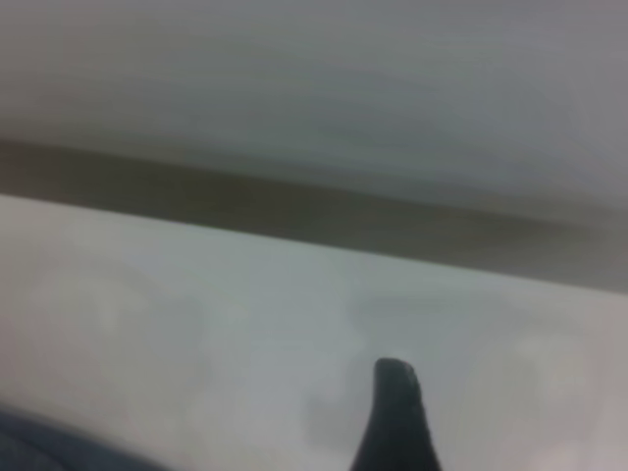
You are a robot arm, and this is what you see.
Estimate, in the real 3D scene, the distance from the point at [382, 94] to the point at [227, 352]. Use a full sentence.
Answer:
The segment joining the point at [382, 94] and the point at [227, 352] has a length of 0.215 metres.
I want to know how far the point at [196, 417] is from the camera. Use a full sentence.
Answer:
Seen from the camera, the point at [196, 417] lies at a depth of 0.382 metres.
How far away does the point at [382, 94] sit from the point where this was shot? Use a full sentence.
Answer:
Relative to the camera, the point at [382, 94] sits at a depth of 0.438 metres.
